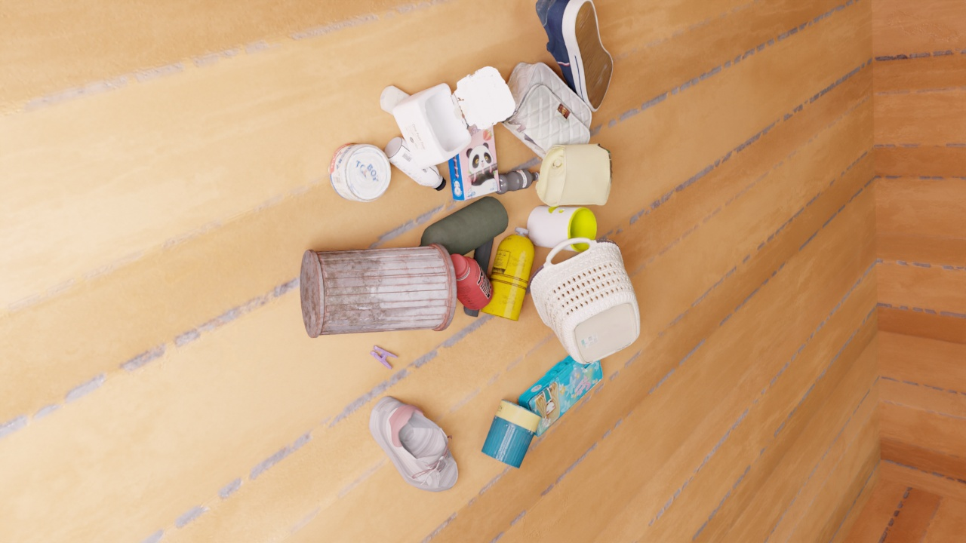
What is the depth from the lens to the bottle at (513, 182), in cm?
125.6
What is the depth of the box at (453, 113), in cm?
107.4
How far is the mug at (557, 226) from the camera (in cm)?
130.5
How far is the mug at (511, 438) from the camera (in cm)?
130.9
